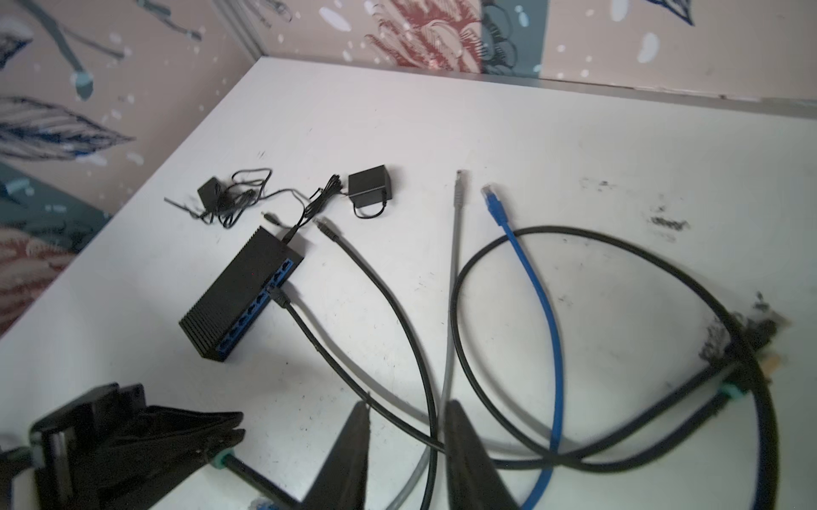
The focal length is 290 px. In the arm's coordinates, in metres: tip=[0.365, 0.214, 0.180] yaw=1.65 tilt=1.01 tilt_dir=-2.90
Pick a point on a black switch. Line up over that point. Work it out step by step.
Black switch: pixel (241, 296)
Where the gripper would land: (455, 421)
Gap right in the image ≈ -0.228 m
Gap up in the image ≈ 0.118 m
Image right, in the arm's axes = (cos(yaw), sin(yaw)) = (cos(1.65), sin(1.65)) = (-0.079, 0.997)
Image up, in the arm's axes = (-sin(yaw), cos(yaw)) = (-0.997, -0.079)
Move = gap right × image right + gap up × image up = -0.228 × (-0.079, 0.997) + 0.118 × (-0.997, -0.079) = (-0.100, -0.237) m
Goal = tip + move = (0.365, 0.214) + (-0.100, -0.237) = (0.265, -0.023) m
Length of the move = √((-0.100)² + (-0.237)²) = 0.257 m
Already lined up (within 0.02 m)? 0.257 ≥ 0.02, so no
